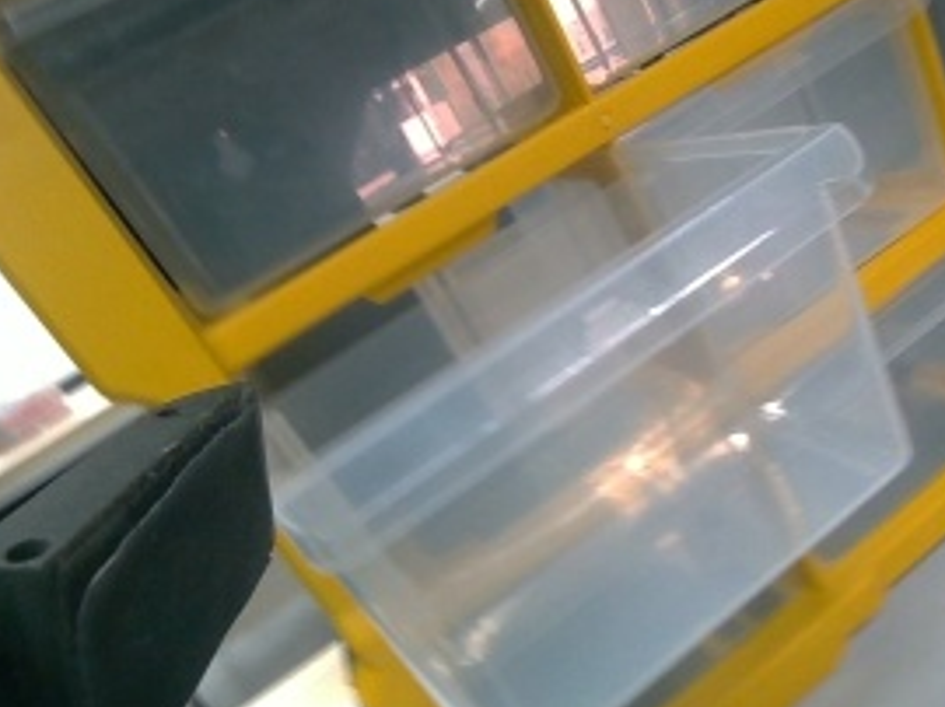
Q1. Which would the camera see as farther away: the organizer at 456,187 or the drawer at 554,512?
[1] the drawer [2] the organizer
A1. [2]

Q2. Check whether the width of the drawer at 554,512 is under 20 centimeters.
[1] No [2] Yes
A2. [2]

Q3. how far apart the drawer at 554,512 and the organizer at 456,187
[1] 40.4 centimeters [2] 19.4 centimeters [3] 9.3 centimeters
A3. [3]

